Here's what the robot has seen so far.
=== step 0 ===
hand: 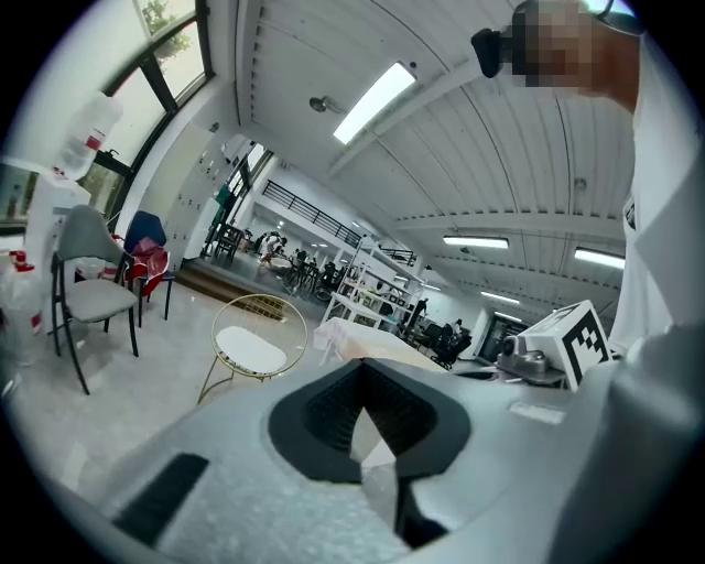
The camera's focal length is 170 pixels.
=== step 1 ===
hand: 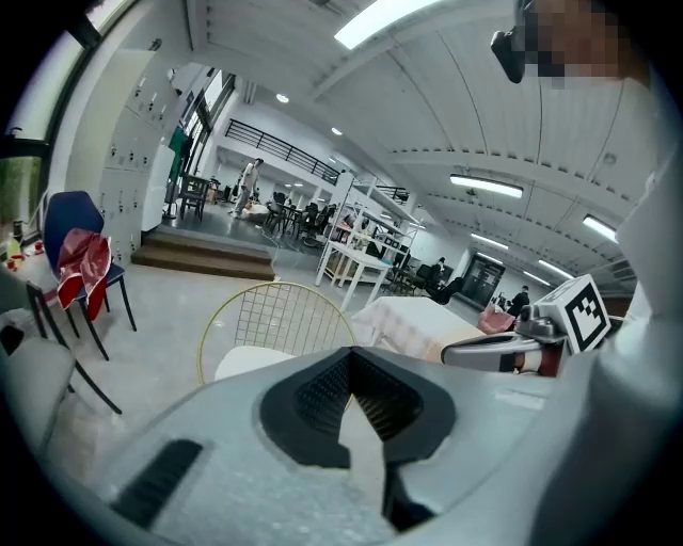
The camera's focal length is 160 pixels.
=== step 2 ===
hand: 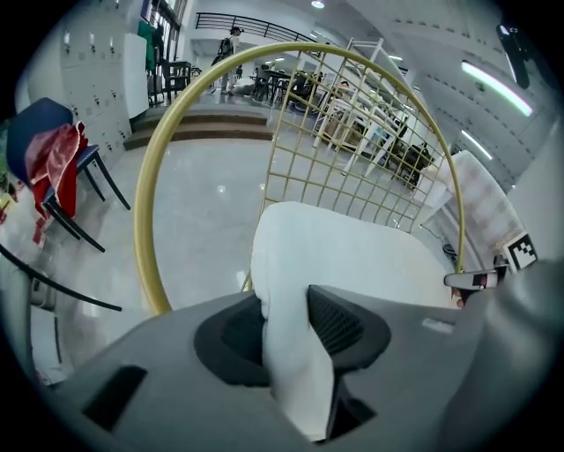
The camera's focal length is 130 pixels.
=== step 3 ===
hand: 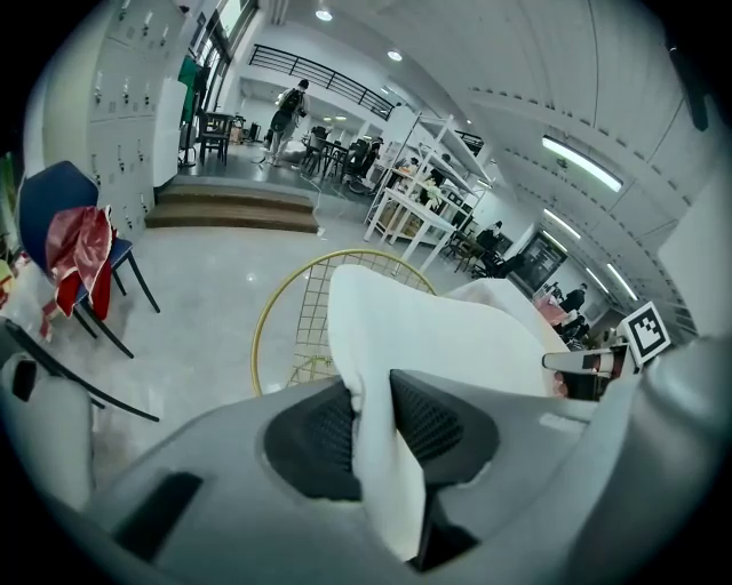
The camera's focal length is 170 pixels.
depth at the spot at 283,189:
1.9 m.
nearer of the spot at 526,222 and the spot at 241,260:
The spot at 241,260.
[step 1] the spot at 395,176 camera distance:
3.2 m.
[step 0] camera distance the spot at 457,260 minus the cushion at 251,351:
3.4 m.
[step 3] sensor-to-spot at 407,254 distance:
1.8 m.
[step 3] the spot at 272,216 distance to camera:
1.6 m.
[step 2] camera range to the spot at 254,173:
1.0 m.
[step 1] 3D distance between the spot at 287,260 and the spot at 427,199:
4.1 m.
